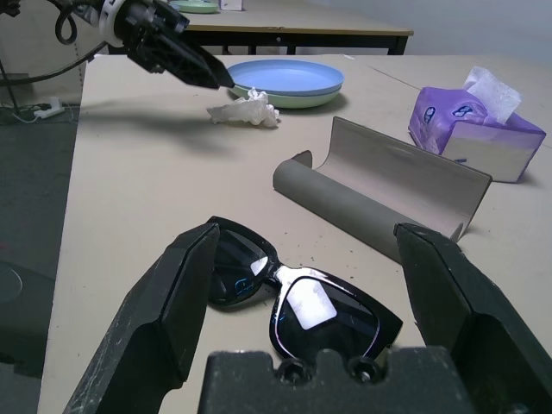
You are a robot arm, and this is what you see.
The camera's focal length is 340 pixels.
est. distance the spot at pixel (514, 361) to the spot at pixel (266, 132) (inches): 14.8
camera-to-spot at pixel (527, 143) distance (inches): 13.3
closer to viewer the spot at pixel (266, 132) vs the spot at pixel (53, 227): spot at pixel (266, 132)
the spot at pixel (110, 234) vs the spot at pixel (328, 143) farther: spot at pixel (328, 143)
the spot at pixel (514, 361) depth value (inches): 2.6
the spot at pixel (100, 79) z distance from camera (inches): 20.3
